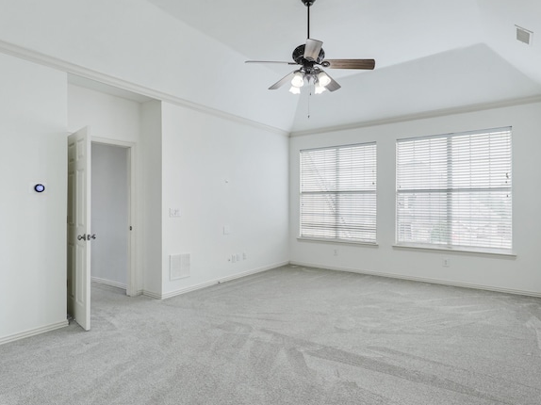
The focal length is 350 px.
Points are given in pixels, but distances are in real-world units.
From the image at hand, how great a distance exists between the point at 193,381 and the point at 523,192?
481 centimetres

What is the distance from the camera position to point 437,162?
5480 mm

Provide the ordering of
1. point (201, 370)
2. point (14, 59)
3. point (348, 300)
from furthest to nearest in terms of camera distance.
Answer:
point (348, 300)
point (14, 59)
point (201, 370)

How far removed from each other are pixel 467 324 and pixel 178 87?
4.46 m

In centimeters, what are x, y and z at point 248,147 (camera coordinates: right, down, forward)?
(-38, -97, 611)

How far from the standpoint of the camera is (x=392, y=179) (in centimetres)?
586

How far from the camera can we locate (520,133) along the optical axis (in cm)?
472

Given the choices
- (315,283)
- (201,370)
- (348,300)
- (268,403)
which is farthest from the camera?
(315,283)

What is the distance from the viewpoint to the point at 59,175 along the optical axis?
3676mm

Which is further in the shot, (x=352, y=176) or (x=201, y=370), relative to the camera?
(x=352, y=176)

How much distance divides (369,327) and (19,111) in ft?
13.2

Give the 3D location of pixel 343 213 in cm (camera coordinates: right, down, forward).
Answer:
(138, 20, 650)

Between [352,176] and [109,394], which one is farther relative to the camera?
[352,176]

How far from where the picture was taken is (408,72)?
16.4 feet

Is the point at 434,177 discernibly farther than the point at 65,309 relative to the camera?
Yes

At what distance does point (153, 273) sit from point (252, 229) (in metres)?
1.95

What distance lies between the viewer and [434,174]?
551cm

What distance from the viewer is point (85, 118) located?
4.33 m

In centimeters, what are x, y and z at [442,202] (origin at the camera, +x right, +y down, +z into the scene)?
(273, 1, 545)

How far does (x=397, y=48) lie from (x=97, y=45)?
137 inches

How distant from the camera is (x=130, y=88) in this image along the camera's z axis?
14.1 ft

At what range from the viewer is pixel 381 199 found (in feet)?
19.6

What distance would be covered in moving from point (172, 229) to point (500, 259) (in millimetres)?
4648
